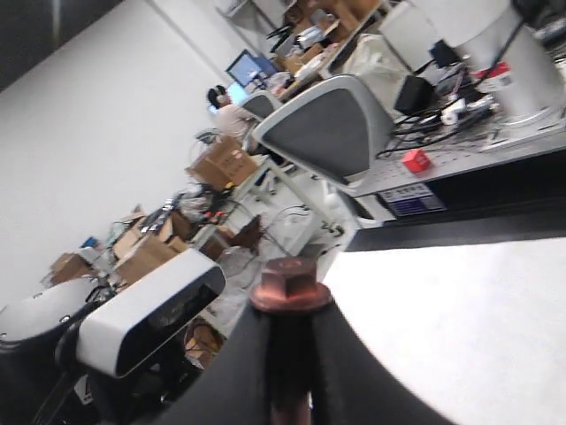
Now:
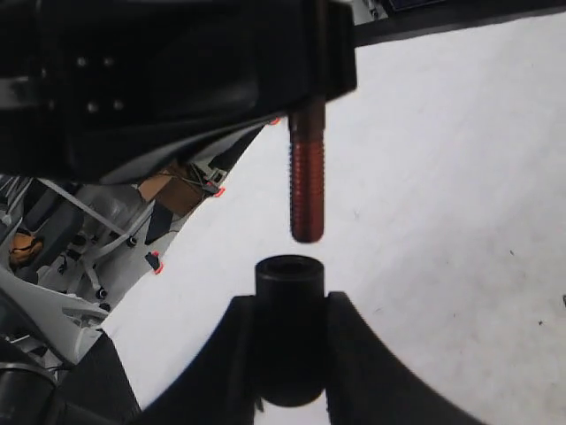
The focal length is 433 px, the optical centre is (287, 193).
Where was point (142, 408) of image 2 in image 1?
on the gripper
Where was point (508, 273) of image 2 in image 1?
out of view
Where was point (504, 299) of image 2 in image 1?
out of view
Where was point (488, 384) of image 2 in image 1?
out of view
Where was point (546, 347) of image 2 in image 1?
out of view
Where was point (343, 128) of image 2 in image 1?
hidden
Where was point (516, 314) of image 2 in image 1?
out of view
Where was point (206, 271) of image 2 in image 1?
out of view
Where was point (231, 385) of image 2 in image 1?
on the gripper
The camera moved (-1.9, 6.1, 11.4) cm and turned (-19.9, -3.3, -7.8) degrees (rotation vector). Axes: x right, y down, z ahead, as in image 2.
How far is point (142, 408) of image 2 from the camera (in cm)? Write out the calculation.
In image 1: it moves with the camera, so can't triangulate
Estimated depth ≈ 7.0 cm
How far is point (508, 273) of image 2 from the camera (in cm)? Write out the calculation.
In image 1: out of view, so can't triangulate
Estimated depth ≈ 30.1 cm
